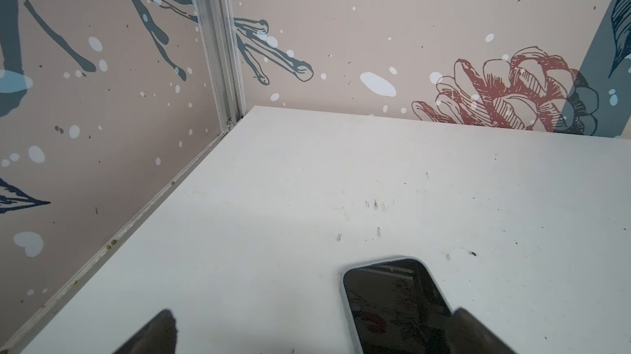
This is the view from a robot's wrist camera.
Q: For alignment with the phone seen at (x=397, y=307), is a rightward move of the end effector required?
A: yes
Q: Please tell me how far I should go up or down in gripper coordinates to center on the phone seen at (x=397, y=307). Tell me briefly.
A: The gripper should go 8.9 centimeters down.
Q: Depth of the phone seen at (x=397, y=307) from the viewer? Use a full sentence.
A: Looking through the camera, the phone seen at (x=397, y=307) is about 20.1 centimeters away.
